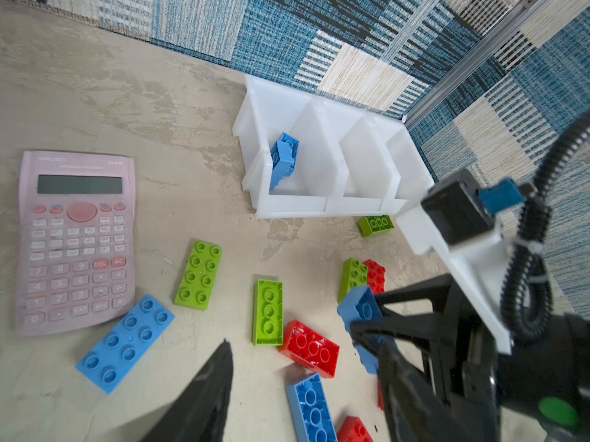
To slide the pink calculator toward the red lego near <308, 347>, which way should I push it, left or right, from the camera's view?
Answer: Right.
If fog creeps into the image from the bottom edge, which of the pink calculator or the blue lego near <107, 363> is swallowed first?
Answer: The blue lego.
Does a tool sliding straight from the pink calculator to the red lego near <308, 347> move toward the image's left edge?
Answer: No.
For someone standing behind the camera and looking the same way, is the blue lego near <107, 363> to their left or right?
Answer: Left.
